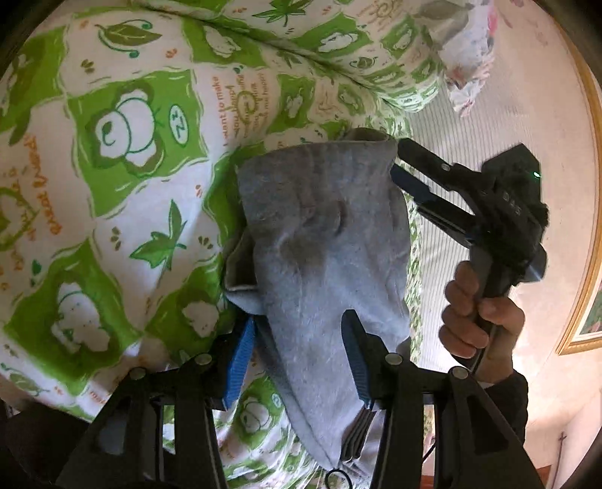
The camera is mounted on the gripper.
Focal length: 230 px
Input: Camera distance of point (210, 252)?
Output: 8.9 cm
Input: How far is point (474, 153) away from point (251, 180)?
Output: 52.7 cm
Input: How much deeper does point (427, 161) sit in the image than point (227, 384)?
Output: 11.2 cm
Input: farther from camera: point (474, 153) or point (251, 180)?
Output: point (474, 153)
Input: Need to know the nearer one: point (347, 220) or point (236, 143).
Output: point (236, 143)
